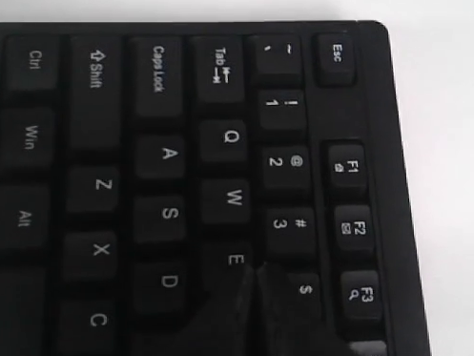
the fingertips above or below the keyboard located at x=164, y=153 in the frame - below
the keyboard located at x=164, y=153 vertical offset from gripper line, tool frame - 4 cm up
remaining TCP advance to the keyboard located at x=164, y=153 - 4 cm
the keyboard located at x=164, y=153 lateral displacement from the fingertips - 3 cm to the left
